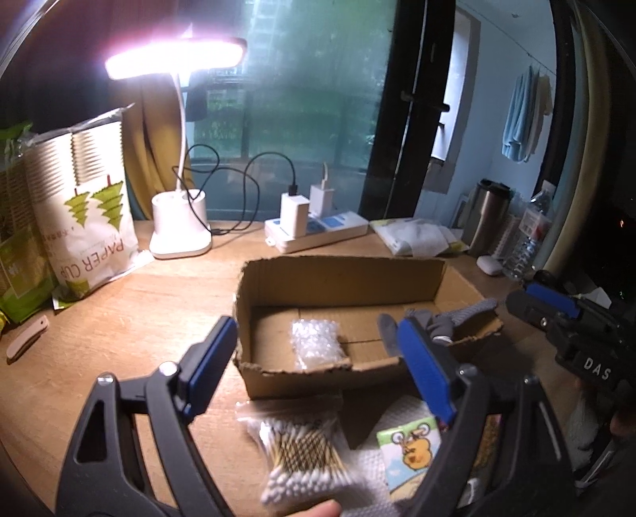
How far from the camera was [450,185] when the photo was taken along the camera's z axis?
2047 mm

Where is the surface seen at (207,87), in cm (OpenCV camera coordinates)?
(-21.5, -33.9, 36.4)

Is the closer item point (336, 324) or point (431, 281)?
point (336, 324)

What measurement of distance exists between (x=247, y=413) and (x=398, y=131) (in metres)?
0.593

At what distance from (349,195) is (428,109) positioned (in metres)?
0.300

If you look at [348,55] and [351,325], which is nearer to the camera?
[351,325]

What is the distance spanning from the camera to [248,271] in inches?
9.34

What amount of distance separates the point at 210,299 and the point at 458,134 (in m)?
2.360

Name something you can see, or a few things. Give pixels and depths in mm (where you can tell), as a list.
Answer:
- open cardboard box (342, 278): 275 mm
- power strip (318, 234): 399 mm
- lit desk lamp (181, 234): 339 mm
- paper-cup bag (92, 222)
- cartoon tissue pack (410, 449): 122 mm
- grey glove (437, 322): 243 mm

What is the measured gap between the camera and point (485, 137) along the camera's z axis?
1.751 meters

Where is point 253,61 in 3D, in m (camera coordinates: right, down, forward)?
(-0.123, -0.392, 0.359)

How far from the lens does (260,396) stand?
7.07 inches

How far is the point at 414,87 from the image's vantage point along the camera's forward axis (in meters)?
0.427

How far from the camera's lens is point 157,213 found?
1.046 ft

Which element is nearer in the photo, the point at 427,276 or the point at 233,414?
the point at 233,414

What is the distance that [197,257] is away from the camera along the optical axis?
1.102 ft

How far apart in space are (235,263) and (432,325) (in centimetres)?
27.3

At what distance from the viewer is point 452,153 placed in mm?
1848
